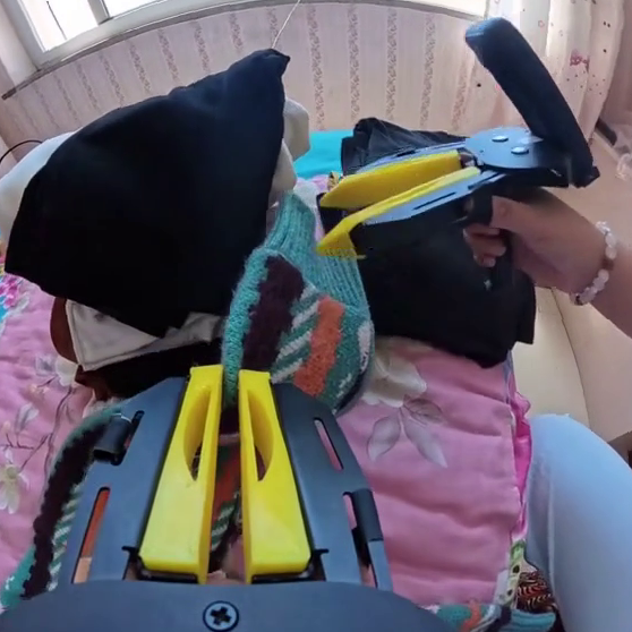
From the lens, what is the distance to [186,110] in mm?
234

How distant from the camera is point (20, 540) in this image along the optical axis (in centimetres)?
21.0

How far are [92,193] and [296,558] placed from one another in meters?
0.281

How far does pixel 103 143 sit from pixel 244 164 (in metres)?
0.126

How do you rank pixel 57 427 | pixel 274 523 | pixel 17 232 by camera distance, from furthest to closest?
1. pixel 57 427
2. pixel 17 232
3. pixel 274 523

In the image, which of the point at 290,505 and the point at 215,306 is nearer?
the point at 290,505

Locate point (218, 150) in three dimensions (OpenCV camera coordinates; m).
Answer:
(-0.072, -0.139, 0.239)

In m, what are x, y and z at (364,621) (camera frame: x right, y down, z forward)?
(0.013, 0.053, 0.041)

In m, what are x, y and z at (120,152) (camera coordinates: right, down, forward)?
(-0.153, -0.146, 0.220)

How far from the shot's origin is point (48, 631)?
22mm

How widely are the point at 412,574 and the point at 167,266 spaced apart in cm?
36.5

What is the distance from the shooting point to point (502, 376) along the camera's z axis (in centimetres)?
40.9

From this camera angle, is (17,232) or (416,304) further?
(416,304)

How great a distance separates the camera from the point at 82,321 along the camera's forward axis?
0.276 metres

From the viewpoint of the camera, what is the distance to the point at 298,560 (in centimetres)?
5.6

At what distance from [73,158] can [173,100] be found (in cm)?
10.2

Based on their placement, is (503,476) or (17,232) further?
(503,476)

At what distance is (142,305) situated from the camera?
0.250 metres

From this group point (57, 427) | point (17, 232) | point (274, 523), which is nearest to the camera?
point (274, 523)

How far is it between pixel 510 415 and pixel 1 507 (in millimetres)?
696

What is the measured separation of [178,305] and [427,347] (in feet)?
1.013

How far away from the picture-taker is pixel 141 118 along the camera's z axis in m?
0.225

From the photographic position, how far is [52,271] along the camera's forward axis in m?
0.221
